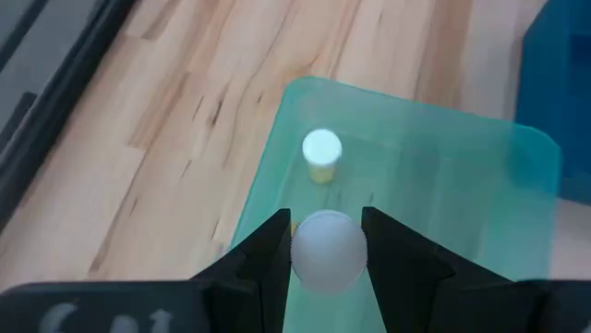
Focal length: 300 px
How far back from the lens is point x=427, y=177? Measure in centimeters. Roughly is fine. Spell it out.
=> Twenty-six centimetres.
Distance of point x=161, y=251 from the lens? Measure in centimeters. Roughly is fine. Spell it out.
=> Twenty-six centimetres.
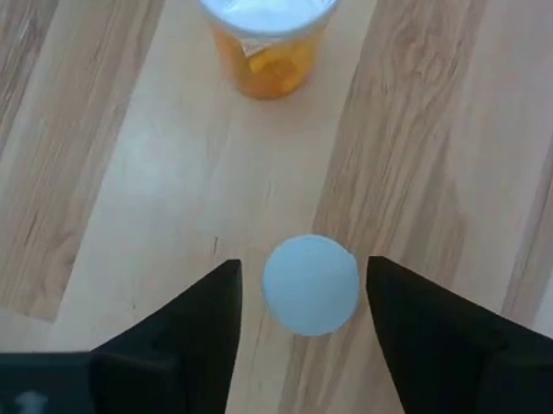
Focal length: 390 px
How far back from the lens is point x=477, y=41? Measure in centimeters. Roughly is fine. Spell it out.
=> Seventeen centimetres.
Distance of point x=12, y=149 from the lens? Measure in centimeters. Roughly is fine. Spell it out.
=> Sixteen centimetres.
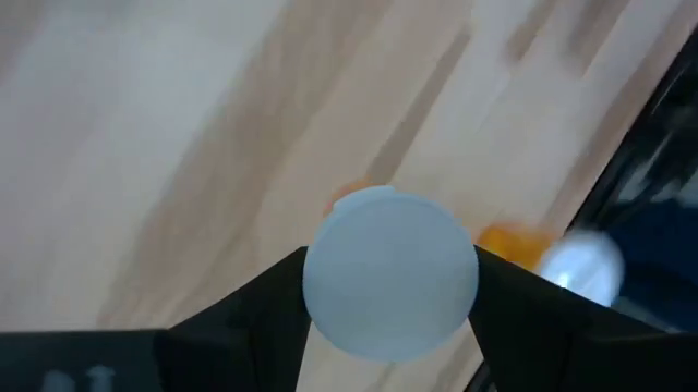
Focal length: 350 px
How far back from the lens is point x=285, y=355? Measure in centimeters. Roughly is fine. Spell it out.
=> Eight centimetres.
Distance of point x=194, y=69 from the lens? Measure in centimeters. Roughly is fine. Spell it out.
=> Nineteen centimetres.
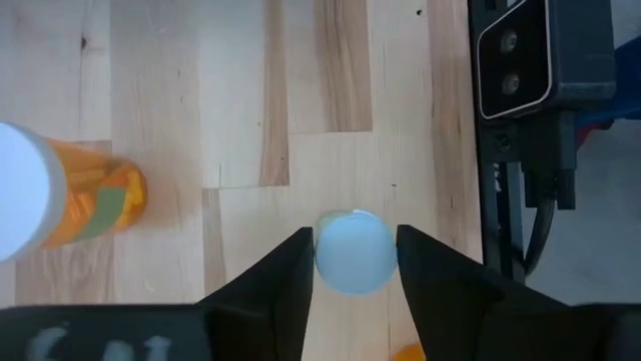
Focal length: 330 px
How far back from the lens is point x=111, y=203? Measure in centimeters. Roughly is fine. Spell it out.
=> Thirteen centimetres.
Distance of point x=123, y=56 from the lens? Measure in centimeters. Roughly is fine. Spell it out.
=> Sixteen centimetres.
